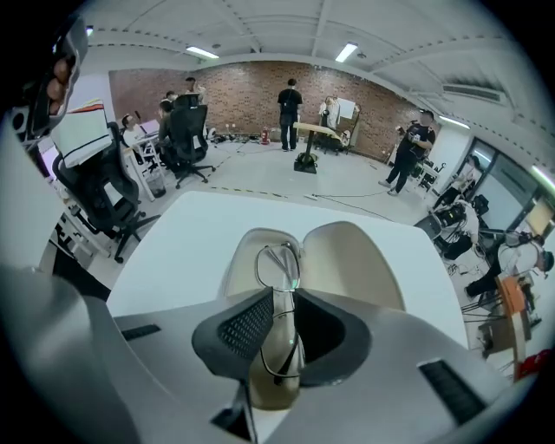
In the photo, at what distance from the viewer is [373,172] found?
8.685 ft

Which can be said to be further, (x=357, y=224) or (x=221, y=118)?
(x=221, y=118)

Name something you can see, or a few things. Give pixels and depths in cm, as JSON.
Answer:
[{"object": "case", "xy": [347, 259], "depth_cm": 12.7}]

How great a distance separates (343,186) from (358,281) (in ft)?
6.945

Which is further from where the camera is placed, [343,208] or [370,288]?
[343,208]

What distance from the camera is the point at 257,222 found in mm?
197

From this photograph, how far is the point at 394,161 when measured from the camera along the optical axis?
3253 millimetres

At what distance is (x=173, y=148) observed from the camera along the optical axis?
1312 mm

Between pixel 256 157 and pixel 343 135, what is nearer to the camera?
pixel 256 157

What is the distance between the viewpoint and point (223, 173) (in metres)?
1.891

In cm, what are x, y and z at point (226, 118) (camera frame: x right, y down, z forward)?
(-171.1, -340.1, 331.9)

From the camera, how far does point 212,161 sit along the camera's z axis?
7.291 feet

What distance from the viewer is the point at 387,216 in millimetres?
1510

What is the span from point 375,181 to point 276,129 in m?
2.936

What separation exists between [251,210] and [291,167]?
7.342 feet

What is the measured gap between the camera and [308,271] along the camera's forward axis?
0.142m

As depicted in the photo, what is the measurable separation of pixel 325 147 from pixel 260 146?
1.796m

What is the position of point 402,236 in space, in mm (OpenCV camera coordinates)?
(245, 22, 208)
